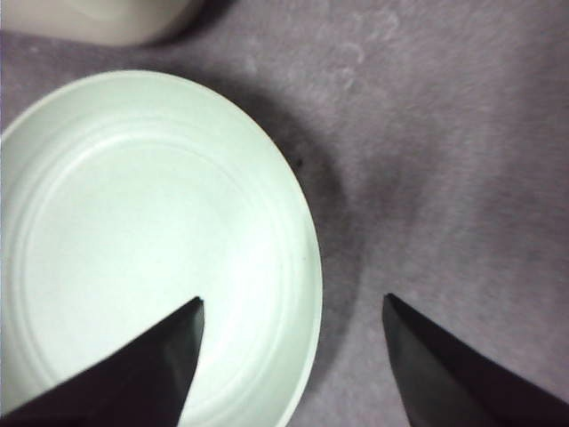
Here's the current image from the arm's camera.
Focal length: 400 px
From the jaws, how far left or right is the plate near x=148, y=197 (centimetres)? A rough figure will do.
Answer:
left 8
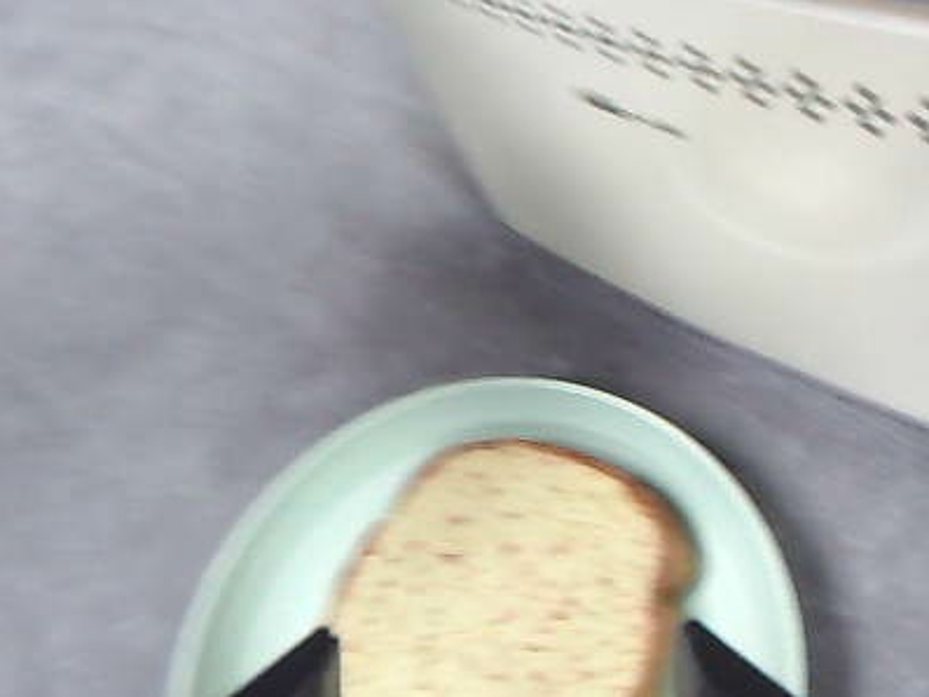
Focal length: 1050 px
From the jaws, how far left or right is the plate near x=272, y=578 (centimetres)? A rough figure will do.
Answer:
left 8
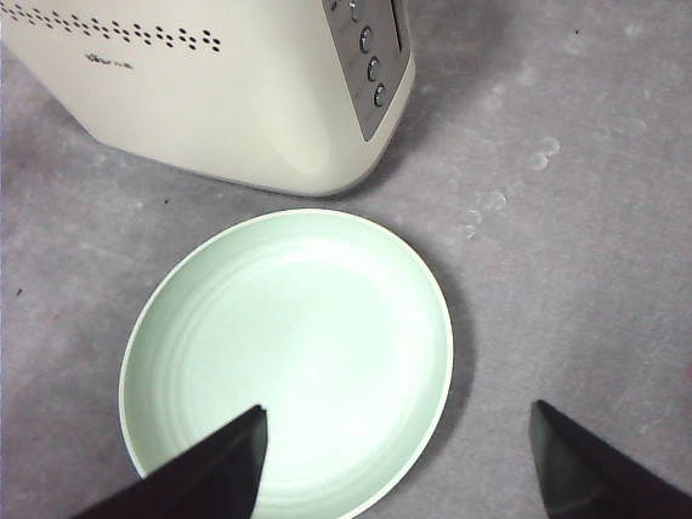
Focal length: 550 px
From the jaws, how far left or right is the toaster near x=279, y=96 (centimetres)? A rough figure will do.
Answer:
left 6
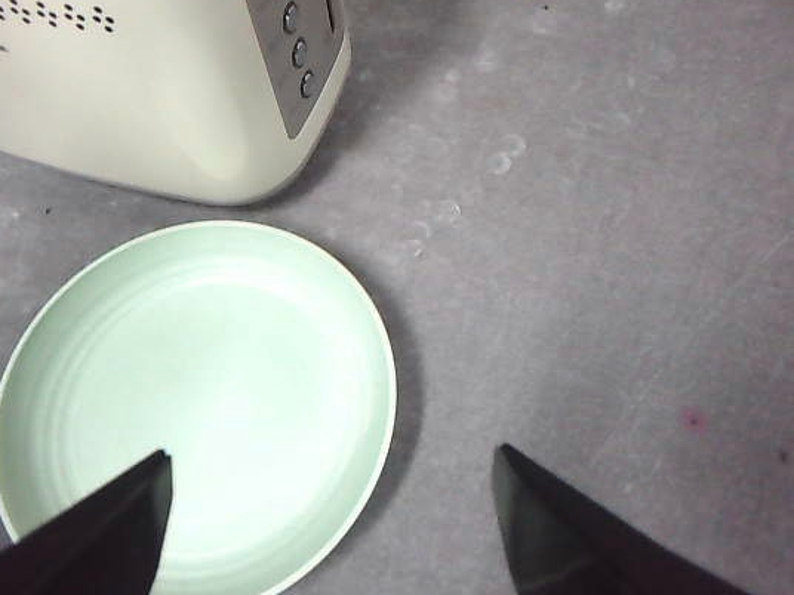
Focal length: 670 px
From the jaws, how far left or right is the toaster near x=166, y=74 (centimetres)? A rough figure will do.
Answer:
left 7
